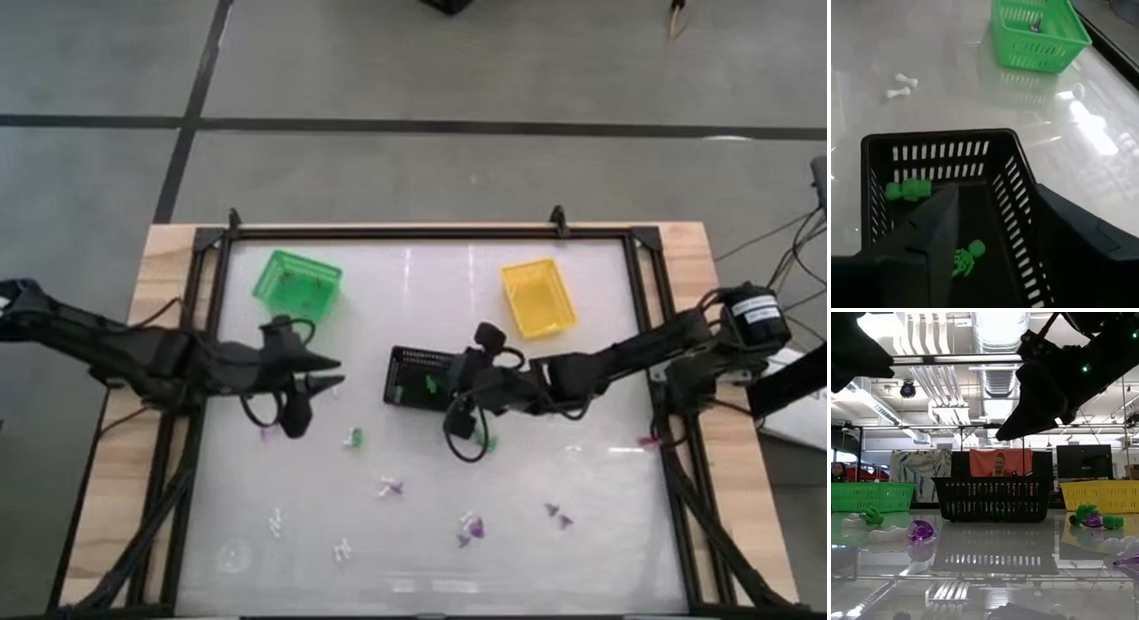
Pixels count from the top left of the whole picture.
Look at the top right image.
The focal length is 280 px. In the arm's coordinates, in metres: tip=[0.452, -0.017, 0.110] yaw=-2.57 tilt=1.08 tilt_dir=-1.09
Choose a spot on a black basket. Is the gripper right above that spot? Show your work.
Black basket: pixel (950, 171)
Going straight down, the gripper lands at: (963, 279)
Offset right in the picture ≈ -0.014 m
Offset up in the picture ≈ 0.079 m
Picture right, in the arm's axes = (cos(yaw), sin(yaw)) = (cos(-2.57), sin(-2.57)) = (-0.841, -0.541)
Picture up, in the arm's axes = (-sin(yaw), cos(yaw)) = (0.541, -0.841)
Move = offset right × picture right + offset up × picture up = -0.014 × (-0.841, -0.541) + 0.079 × (0.541, -0.841) = (0.055, -0.059) m
Goal = tip + move = (0.452, -0.017) + (0.055, -0.059) = (0.507, -0.076) m
Length of the move = √(0.055² + (-0.059)²) = 0.081 m
Lined up (within 0.02 m)? 0.081 ≥ 0.02, so no
